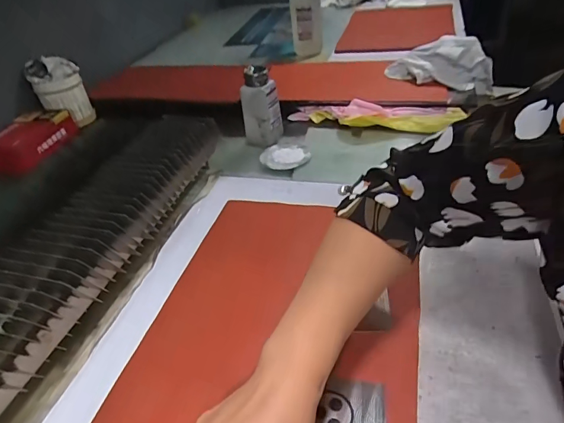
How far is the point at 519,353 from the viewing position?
354 mm

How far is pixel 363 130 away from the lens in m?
0.713

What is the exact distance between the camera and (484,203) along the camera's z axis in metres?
0.284

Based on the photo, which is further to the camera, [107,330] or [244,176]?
[244,176]

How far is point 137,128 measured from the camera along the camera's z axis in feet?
2.105

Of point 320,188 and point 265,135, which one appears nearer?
point 320,188

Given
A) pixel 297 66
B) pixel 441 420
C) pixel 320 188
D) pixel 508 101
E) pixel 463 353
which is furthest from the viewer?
pixel 297 66

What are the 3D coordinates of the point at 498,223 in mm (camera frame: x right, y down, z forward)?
(162, 9, 303)

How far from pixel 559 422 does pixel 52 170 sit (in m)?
0.646

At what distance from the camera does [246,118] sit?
705mm

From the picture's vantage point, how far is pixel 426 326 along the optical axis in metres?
0.381

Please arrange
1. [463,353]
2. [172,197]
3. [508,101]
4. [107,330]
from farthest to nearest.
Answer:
[172,197] > [107,330] > [463,353] > [508,101]

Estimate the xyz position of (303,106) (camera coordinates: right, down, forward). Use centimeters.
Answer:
(4.1, -20.7, 79.6)

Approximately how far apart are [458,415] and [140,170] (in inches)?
21.20

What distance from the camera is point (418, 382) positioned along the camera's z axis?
342mm

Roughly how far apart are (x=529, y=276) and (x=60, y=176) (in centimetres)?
61.7

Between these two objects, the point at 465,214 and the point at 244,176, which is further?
the point at 244,176

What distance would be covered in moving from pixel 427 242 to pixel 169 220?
365 millimetres

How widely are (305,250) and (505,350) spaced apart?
0.216 m

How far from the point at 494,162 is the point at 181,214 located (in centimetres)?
42.3

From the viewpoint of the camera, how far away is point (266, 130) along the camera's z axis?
2.281ft

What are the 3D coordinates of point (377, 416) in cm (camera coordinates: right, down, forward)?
(7.5, 16.2, 32.0)

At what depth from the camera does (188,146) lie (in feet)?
2.033
